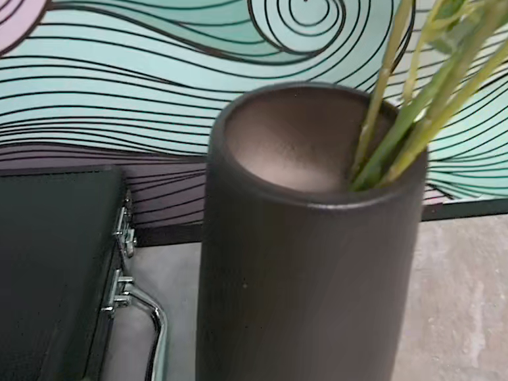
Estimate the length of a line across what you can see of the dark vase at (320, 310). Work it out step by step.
Real span ≈ 7.7 cm
Edge pixels: (198, 302), (402, 316)
Span in the image = √((402 - 198)² + (316 - 302)²) = 204 px
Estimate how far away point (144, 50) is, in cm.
33.8
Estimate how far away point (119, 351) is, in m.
0.310
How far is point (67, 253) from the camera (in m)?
0.293
